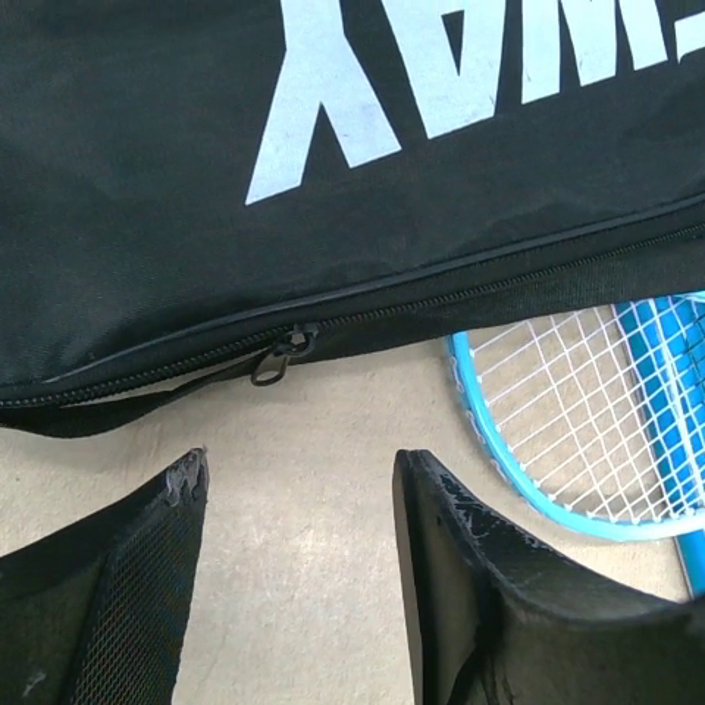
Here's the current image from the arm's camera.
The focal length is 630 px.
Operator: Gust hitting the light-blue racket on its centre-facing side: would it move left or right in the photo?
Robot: right
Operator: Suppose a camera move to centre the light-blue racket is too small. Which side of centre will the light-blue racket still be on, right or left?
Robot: right
